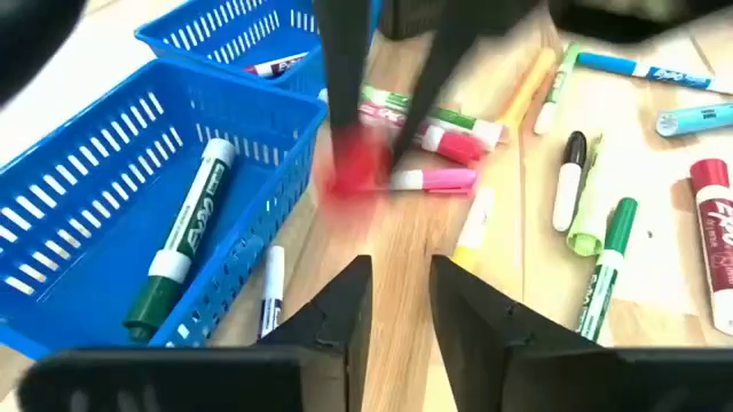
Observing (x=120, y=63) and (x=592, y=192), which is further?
(x=120, y=63)

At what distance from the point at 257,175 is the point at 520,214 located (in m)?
0.166

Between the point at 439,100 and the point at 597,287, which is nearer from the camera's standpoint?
the point at 439,100

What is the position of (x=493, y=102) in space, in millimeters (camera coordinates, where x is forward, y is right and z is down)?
(293, 98, -85)

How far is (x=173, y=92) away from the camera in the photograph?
8.74 inches

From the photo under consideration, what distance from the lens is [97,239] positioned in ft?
0.670

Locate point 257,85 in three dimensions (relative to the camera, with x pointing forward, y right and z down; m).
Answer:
(0.202, -0.061, -0.068)

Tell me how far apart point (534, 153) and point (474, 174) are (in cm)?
6.0

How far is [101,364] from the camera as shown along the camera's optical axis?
3.5cm

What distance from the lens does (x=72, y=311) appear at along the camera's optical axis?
179 millimetres

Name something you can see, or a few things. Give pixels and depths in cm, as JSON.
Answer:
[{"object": "green marker", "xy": [172, 258], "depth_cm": 18.0}, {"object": "red marker", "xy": [352, 172], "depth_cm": 11.9}]

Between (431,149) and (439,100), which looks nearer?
(439,100)

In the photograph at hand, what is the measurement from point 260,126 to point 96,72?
0.190 meters

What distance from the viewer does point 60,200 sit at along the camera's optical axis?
0.186 metres

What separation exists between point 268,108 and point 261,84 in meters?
0.013

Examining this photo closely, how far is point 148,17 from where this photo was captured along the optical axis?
14.03 inches

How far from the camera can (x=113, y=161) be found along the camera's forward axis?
0.678 feet

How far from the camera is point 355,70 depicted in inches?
4.29
